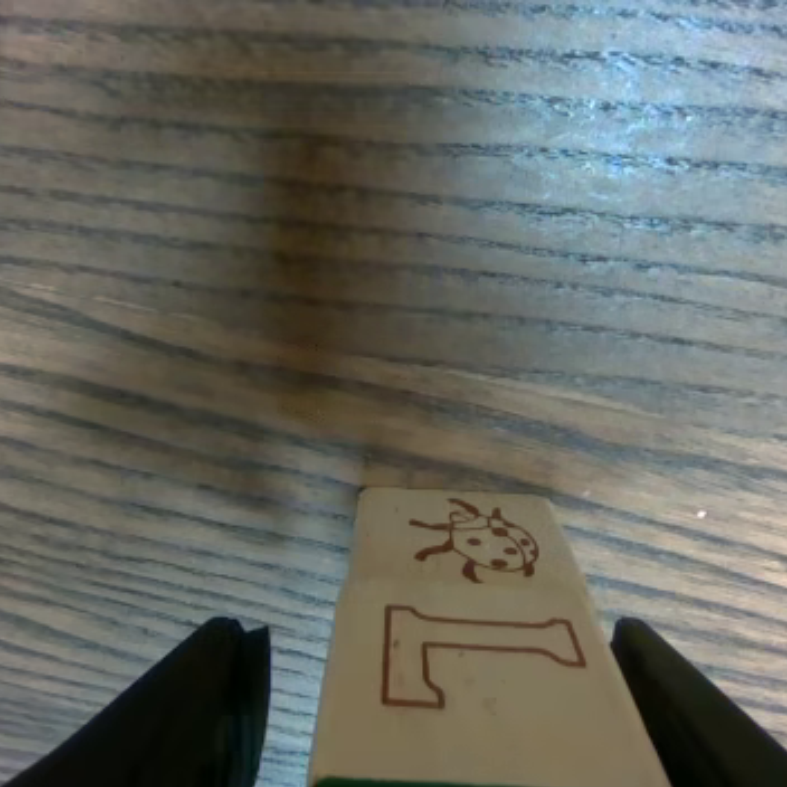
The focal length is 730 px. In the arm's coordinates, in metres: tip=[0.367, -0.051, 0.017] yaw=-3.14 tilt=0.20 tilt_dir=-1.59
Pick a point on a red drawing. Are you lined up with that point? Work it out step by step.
Red drawing: at (419, 633)
Where the gripper would land: (404, 575)
Offset right in the image ~ 0.002 m
Offset up in the image ~ 0.014 m, ignoring height (the point only appears below the landing spot because of the viewpoint)
Image right, in the arm's axes = (cos(yaw), sin(yaw)) = (cos(-3.14), sin(-3.14)) = (-1.000, -0.002)
Image up, in the arm's axes = (-sin(yaw), cos(yaw)) = (0.002, -1.000)
Move = offset right * image right + offset up * image up = 0.002 * (-1.000, -0.002) + 0.014 * (0.002, -1.000) = (-0.002, -0.014) m
Goal = tip + move = (0.367, -0.051) + (-0.002, -0.014) = (0.365, -0.065) m
Length of the move = sqrt((-0.002)**2 + (-0.014)**2) = 0.014 m
Lined up (within 0.02 m)? 0.014 < 0.02, so yes
